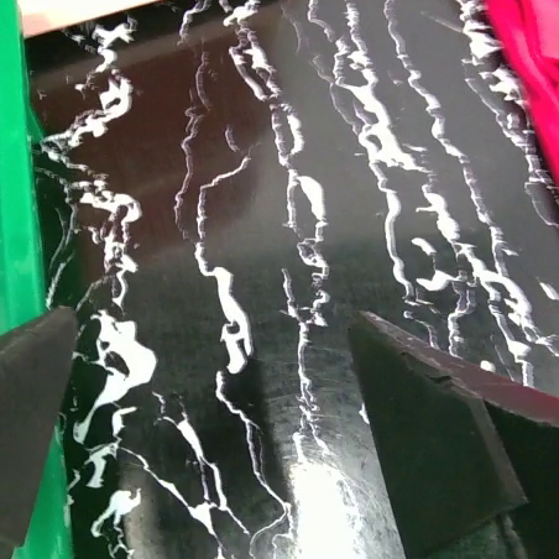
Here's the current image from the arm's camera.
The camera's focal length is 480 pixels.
1. If you covered the left half of this photo with your hand, would most of the crimson cloth at x=548, y=11 still be visible?
[1] no
[2] yes
[2] yes
2. To get the crimson cloth at x=548, y=11 more centred, should the arm rotate the camera a bit left?
[1] yes
[2] no
[2] no
